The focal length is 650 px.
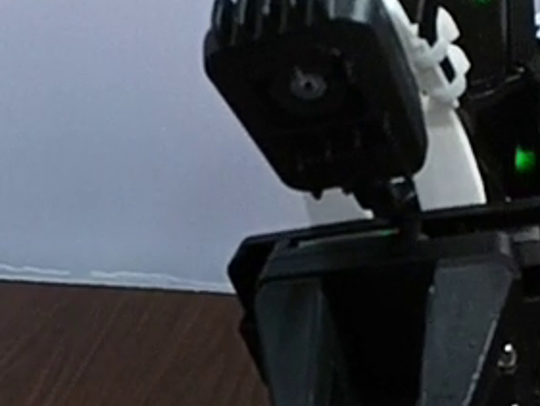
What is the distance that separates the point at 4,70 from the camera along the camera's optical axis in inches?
27.12

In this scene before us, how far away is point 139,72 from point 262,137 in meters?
0.55

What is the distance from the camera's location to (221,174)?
0.69m

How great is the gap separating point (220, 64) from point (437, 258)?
0.238 ft

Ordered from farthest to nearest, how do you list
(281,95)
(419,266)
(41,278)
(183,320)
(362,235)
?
(41,278)
(183,320)
(362,235)
(419,266)
(281,95)

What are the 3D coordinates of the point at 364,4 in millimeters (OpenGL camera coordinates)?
(17, 36, -114)

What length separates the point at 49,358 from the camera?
583mm

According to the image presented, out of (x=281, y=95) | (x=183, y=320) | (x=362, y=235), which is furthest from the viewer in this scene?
(x=183, y=320)

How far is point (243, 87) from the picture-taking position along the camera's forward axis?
0.13 m

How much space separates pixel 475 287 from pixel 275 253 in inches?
2.43

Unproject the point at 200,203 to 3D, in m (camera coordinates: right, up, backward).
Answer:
(-0.075, 0.000, -0.705)

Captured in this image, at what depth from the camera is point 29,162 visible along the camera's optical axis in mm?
733

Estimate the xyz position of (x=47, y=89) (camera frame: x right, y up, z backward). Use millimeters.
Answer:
(-245, 132, -688)

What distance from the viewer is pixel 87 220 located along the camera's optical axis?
747 mm

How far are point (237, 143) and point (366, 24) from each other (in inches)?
21.94

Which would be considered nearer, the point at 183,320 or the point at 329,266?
the point at 329,266

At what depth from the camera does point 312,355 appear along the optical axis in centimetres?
15.0

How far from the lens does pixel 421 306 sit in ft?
0.54

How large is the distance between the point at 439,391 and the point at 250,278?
0.08 m

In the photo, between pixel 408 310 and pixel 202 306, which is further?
pixel 202 306

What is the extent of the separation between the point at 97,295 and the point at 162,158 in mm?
165

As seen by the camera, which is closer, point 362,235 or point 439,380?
point 439,380

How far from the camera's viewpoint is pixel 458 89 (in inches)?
5.99
